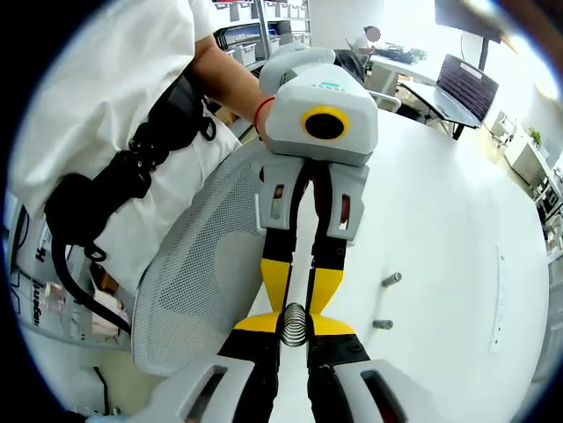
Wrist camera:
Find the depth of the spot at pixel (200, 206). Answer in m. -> around 0.261m
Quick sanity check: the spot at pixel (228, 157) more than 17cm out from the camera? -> yep
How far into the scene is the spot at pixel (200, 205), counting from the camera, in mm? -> around 261mm
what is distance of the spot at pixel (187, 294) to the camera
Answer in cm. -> around 24.2cm
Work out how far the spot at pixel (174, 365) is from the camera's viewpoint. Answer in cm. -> around 18.0cm
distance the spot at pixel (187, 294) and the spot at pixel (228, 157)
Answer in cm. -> around 22.9cm
